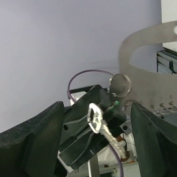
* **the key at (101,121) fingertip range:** 31 mm
